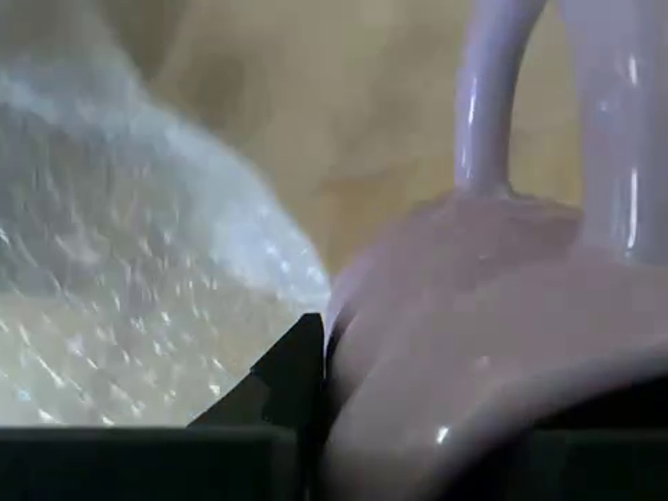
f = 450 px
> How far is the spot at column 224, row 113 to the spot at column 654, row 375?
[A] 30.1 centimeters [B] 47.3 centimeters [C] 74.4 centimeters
A
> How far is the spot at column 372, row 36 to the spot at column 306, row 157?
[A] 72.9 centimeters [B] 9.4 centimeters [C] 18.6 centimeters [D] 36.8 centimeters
B
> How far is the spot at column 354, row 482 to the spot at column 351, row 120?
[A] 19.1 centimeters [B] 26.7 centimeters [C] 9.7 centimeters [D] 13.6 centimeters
B
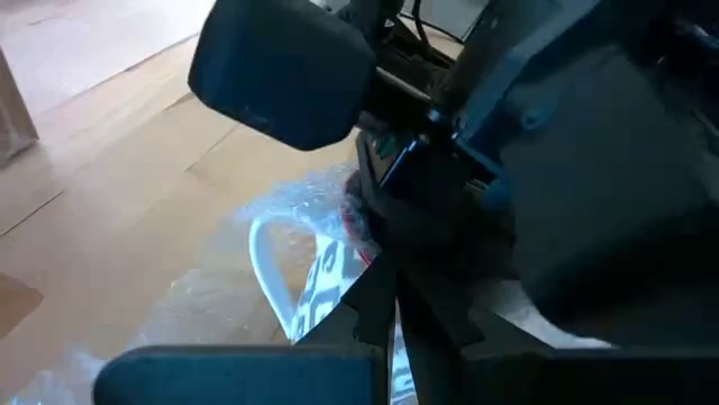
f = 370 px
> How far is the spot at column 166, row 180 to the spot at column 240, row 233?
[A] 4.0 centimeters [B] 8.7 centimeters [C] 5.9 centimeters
C
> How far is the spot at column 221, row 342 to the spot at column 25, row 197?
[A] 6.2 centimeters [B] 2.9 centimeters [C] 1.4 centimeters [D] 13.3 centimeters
D
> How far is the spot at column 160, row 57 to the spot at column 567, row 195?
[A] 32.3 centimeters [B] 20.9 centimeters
A
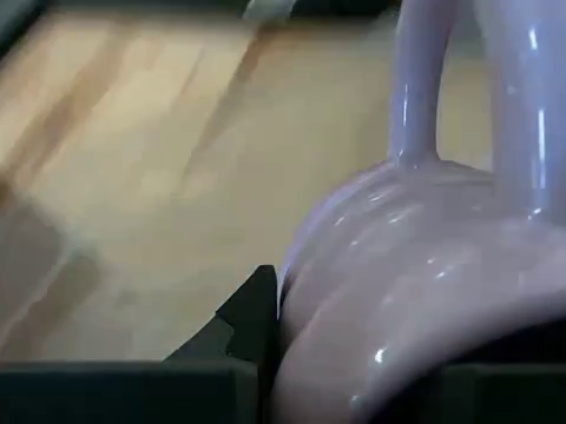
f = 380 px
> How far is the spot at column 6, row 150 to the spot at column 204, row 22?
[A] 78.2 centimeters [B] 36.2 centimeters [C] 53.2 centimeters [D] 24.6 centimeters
D
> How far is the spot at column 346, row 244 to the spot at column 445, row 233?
2.2 centimeters
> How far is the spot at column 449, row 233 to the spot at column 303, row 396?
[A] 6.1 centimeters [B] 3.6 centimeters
B
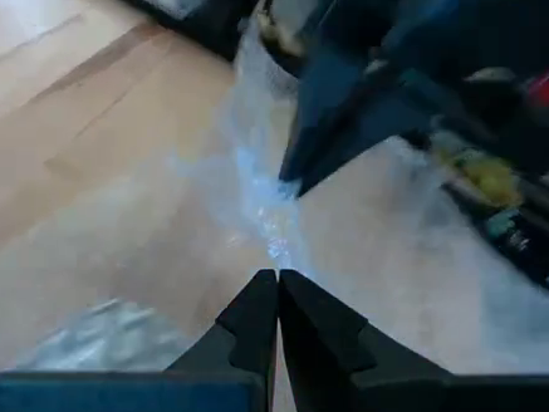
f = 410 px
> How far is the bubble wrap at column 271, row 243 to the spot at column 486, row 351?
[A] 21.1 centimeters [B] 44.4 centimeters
A
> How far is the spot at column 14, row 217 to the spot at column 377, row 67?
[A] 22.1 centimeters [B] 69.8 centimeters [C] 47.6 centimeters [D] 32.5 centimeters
A
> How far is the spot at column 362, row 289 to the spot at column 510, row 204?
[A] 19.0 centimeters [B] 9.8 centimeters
A
